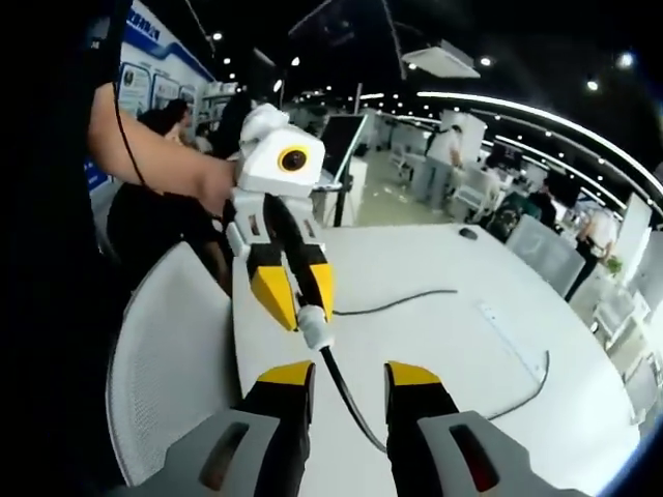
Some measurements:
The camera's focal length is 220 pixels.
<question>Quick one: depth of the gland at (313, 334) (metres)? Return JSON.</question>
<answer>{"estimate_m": 0.132}</answer>
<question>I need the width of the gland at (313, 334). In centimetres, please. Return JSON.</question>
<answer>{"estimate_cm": 1.8}</answer>
